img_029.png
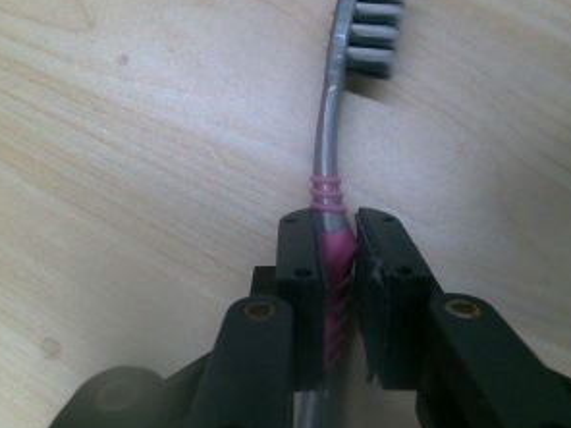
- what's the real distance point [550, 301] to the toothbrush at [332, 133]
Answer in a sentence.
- The distance from point [550, 301] to the toothbrush at [332, 133] is 72 millimetres.
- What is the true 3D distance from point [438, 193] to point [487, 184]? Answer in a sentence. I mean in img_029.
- Point [438, 193] and point [487, 184] sit about 13 millimetres from each other.
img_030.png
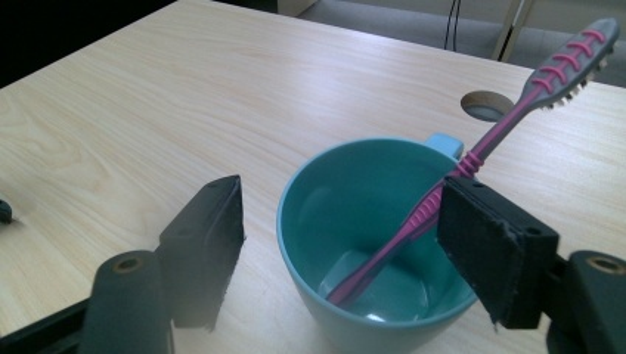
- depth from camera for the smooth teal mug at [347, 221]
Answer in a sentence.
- From the lens, the smooth teal mug at [347, 221] is about 196 millimetres away.
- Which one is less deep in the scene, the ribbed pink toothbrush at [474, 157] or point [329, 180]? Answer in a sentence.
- Between the ribbed pink toothbrush at [474, 157] and point [329, 180], the lens is nearest to the ribbed pink toothbrush at [474, 157].
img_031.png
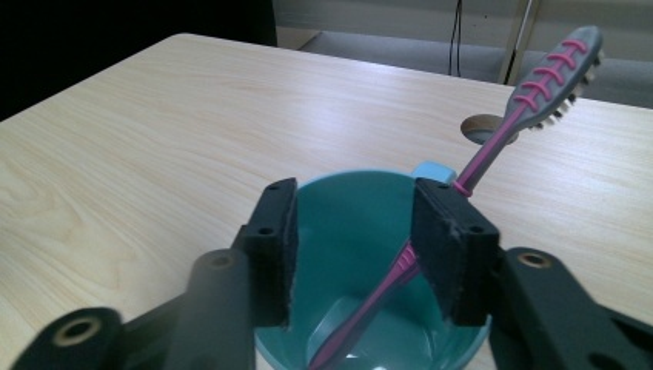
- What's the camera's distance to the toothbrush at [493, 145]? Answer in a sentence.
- The depth of the toothbrush at [493, 145] is 88 millimetres.
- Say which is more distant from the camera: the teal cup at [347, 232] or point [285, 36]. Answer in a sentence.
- Of the teal cup at [347, 232] and point [285, 36], the one with the larger depth is point [285, 36].
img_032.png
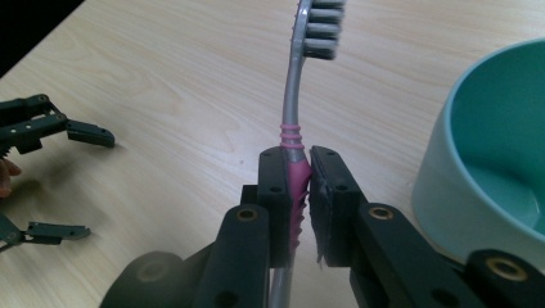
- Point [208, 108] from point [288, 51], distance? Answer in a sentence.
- Taking depth into account, point [208, 108] and point [288, 51] are 98 millimetres apart.
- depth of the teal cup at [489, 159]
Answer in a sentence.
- The camera sees the teal cup at [489, 159] at a depth of 183 millimetres.
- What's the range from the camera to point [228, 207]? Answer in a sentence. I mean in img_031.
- Point [228, 207] sits 281 millimetres from the camera.
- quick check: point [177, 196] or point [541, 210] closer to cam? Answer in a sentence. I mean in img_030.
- Of point [541, 210] and point [177, 196], the one nearer the lens is point [541, 210].
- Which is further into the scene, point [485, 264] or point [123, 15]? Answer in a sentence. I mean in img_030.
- Depth comparison of point [485, 264] and point [123, 15]: the farther is point [123, 15].
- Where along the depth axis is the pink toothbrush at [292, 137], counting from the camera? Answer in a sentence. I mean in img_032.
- The range from the camera to the pink toothbrush at [292, 137] is 95 millimetres.
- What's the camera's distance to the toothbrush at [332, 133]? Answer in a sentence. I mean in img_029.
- The toothbrush at [332, 133] appears at a camera distance of 108 millimetres.
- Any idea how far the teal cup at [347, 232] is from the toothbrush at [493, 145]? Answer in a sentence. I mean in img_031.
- The real-world distance between the teal cup at [347, 232] and the toothbrush at [493, 145] is approximately 91 millimetres.
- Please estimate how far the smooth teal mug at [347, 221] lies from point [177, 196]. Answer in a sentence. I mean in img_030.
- The 3D distance between the smooth teal mug at [347, 221] and point [177, 196] comes to 160 millimetres.
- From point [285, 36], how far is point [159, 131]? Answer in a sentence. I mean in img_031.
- The straight-line distance between point [285, 36] and point [159, 131] is 1828 millimetres.
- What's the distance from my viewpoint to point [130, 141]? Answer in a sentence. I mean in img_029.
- As far as I can tell, point [130, 141] is 122 millimetres from the camera.
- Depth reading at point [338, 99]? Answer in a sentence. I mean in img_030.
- The camera is separated from point [338, 99] by 347 millimetres.
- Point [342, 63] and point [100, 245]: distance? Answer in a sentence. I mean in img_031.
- The straight-line distance between point [342, 63] and point [100, 245] is 340 millimetres.
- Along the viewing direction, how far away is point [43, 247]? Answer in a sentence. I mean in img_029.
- The distance between the lens and point [43, 247] is 123 millimetres.
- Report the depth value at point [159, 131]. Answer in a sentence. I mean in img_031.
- The z-distance from the camera to point [159, 131] is 378 millimetres.
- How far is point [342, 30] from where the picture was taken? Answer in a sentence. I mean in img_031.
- Point [342, 30] appears at a camera distance of 1629 millimetres.
